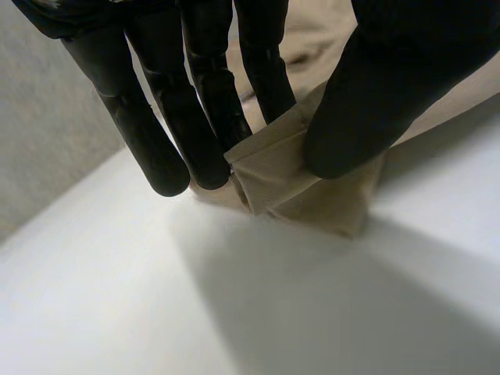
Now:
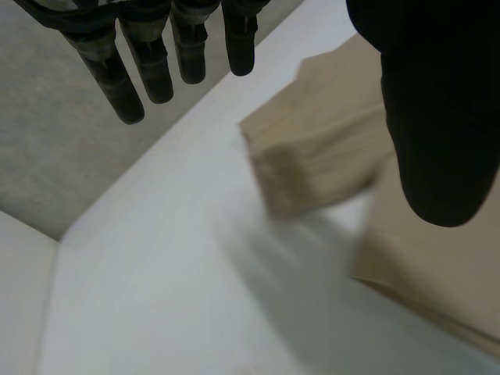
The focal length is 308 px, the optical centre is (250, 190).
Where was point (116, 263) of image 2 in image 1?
[25, 292]
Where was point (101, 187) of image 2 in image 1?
[41, 202]
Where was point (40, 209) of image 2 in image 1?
out of view
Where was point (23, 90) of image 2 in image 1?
out of view
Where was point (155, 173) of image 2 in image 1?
[104, 186]
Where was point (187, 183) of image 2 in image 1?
[136, 194]
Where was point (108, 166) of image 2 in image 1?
[52, 178]
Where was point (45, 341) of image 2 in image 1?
out of view
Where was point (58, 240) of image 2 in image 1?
out of view
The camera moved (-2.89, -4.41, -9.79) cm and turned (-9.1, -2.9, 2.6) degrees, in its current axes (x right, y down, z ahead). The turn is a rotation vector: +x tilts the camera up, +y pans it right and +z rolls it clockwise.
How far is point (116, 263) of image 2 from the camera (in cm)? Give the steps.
In image 1: (25, 292)
Lens distortion: small
Without the rotation = (25, 292) rotated by (9.1, 2.9, -2.6) degrees = (60, 246)
Disparity in x = 60 - 116 = -56 px
Pixels from centre = 60 - 250 = -190 px
Depth = (focal length * move right - pixels from centre * move ahead) / disparity = (308 * (-2.89) - (-190) * (-9.79)) / (-56) = (-890.12 - 1860.1) / (-56) = -2750.22 / (-56) = 49.1 cm
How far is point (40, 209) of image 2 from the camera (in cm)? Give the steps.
In image 1: out of view, so can't triangulate
Depth: about 64.9 cm
